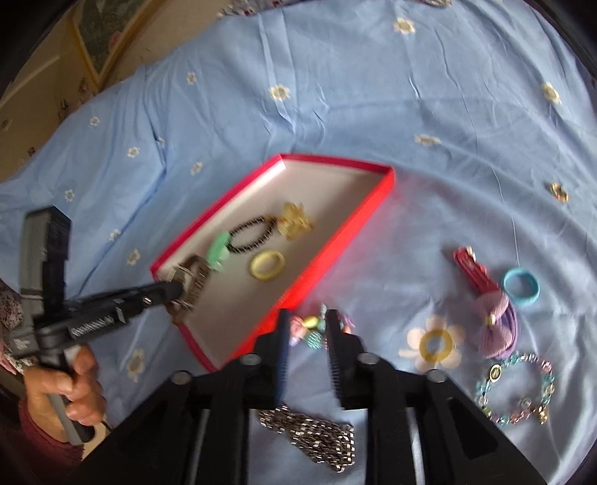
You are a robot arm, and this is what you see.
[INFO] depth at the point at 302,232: 10.2 inches
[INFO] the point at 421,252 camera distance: 7.4 inches
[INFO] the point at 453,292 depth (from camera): 6.1 inches
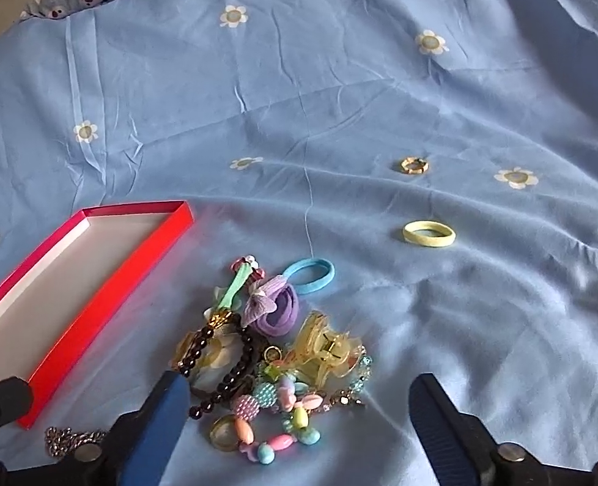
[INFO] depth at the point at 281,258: 12.1 inches
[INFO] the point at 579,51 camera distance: 15.0 inches
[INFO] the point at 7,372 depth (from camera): 10.4 inches
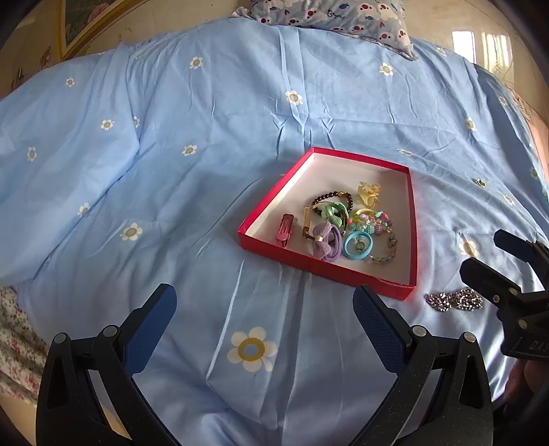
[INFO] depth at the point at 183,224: 13.1 inches
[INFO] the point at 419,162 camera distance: 14.7 inches
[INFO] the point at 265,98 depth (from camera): 19.5 inches
